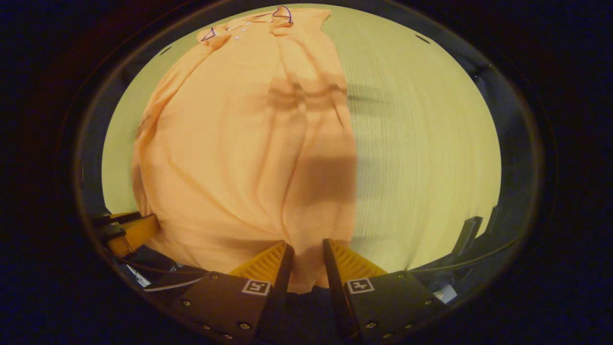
Could you check which is nearer to the camera, pixel (242,284) or pixel (270,112)?
Pixel (242,284)
Along the viewing direction, how far away is pixel (412,233)?
0.127 metres
So is pixel (336,241) further from the camera than 0.3 metres, would you say?
Nope
Please determine how far apart pixel (270,112) and pixel (248,130) are.
0.026 metres
From where this photo was taken, how far away is pixel (248,130)?
0.121 metres
I want to know how far pixel (242,284) is from pixel (336,241).
0.093 metres
Give me the depth of pixel (246,191).
0.123 metres
Estimate the distance from the camera to pixel (186,182).
0.120 metres
